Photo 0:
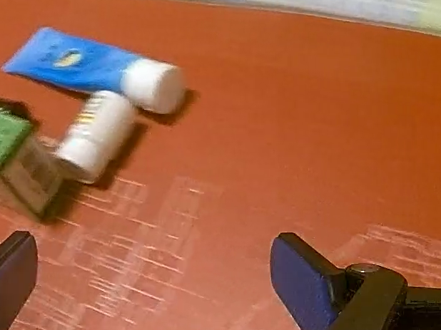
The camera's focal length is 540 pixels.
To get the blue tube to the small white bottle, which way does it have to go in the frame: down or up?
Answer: down
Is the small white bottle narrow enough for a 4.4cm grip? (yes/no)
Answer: Yes.
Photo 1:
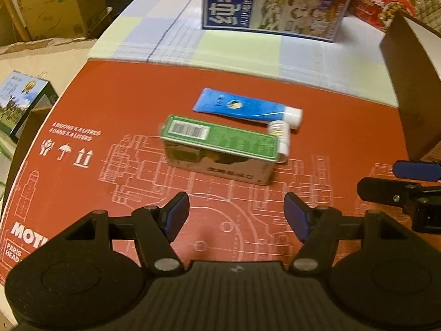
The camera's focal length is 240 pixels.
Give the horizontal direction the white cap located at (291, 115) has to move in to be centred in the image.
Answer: left
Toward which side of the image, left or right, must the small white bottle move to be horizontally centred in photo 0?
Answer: right
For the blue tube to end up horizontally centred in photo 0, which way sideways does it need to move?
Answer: right
